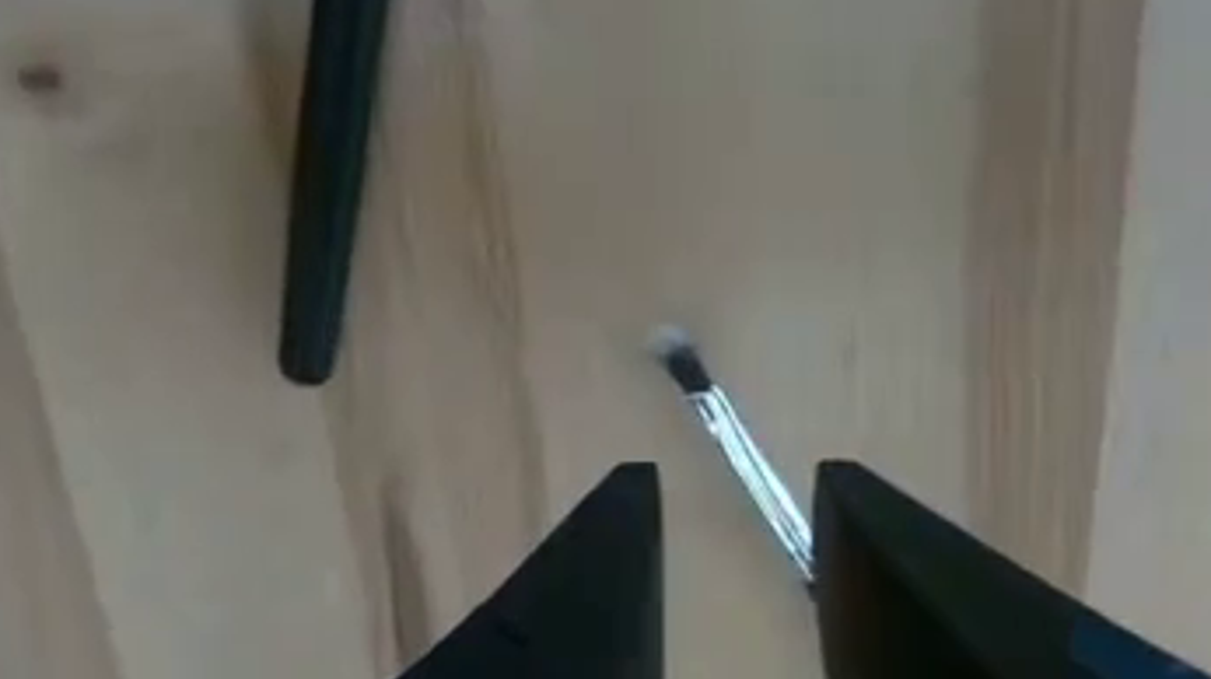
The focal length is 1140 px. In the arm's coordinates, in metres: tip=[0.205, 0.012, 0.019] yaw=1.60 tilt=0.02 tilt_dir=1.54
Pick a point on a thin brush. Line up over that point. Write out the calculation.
Thin brush: at (736, 463)
Where the gripper would land: (729, 384)
Error right in the picture ≈ 0.001 m
Error up in the picture ≈ -0.011 m
Picture right, in the arm's axes = (cos(yaw), sin(yaw)) = (cos(1.60), sin(1.60)) = (-0.029, 1.000)
Picture up, in the arm's axes = (-sin(yaw), cos(yaw)) = (-1.000, -0.029)
Move = error right * picture right + error up * picture up = 0.001 * (-0.029, 1.000) + (-0.011) * (-1.000, -0.029) = (0.011, 0.001) m
New position = tip + move = (0.205, 0.012) + (0.011, 0.001) = (0.216, 0.013) m
Length of the move = sqrt(0.011^2 + 0.001^2) = 0.011 m
Lined up before the move (within 0.02 m)? 0.011 < 0.02, so yes
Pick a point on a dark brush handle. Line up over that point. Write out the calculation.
Dark brush handle: at (348, 40)
Where the gripper would land: (729, 384)
Error right in the picture ≈ -0.042 m
Error up in the picture ≈ 0.042 m
Picture right, in the arm's axes = (cos(yaw), sin(yaw)) = (cos(1.60), sin(1.60)) = (-0.029, 1.000)
Picture up, in the arm's axes = (-sin(yaw), cos(yaw)) = (-1.000, -0.029)
Move = error right * picture right + error up * picture up = -0.042 * (-0.029, 1.000) + 0.042 * (-1.000, -0.029) = (-0.041, -0.043) m
New position = tip + move = (0.205, 0.012) + (-0.041, -0.043) = (0.164, -0.031) m
Length of the move = sqrt((-0.041)^2 + (-0.043)^2) = 0.059 m
Lined up before the move (within 0.02 m)? 0.059 >= 0.02, so no
